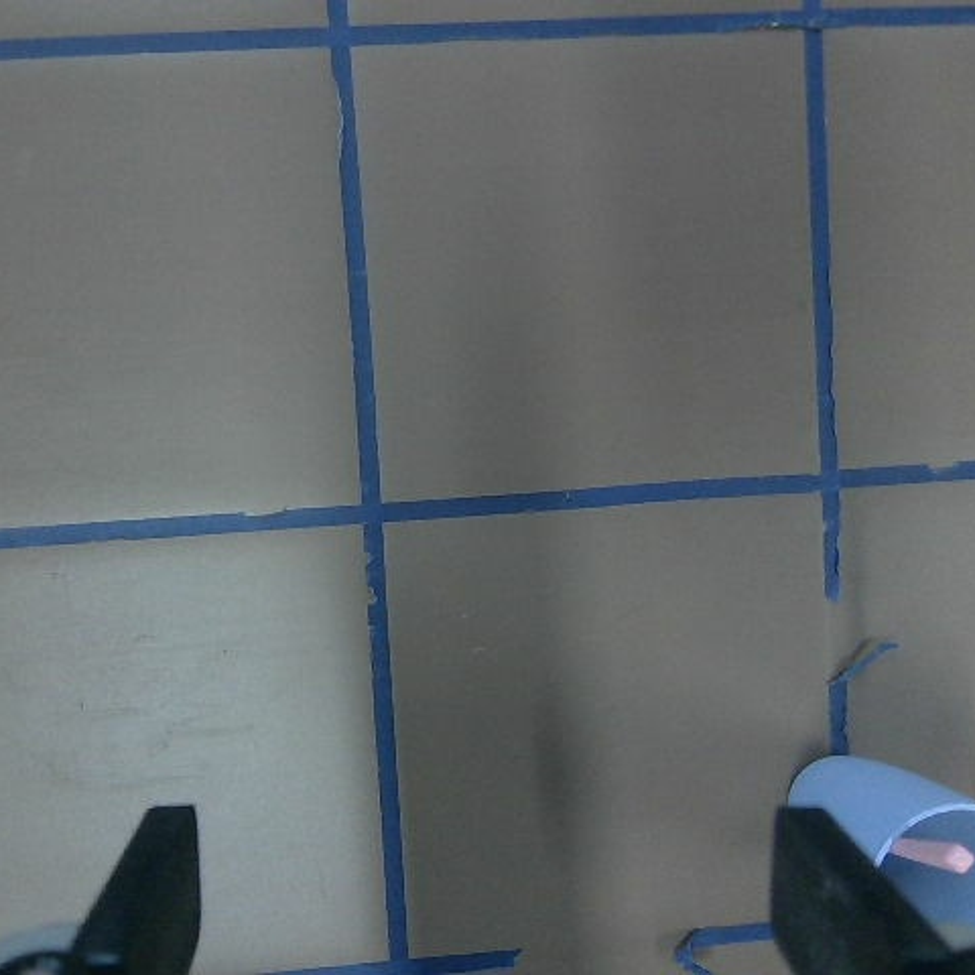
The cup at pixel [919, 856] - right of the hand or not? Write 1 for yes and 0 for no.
1
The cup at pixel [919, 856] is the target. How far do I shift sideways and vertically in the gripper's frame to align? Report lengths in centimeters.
Go 22.4cm right and 14.0cm down.
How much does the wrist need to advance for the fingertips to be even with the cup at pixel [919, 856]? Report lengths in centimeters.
It's 25.9cm.
